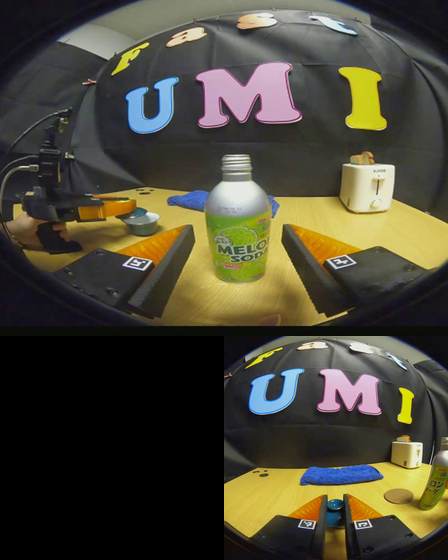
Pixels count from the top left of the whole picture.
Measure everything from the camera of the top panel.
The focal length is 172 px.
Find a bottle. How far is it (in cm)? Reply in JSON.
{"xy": [238, 220], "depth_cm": 13.8}
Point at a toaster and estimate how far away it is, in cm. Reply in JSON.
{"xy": [368, 186], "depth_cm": 29.3}
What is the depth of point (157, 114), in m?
0.634
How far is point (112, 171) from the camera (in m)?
0.789
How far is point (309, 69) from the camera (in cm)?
44.0
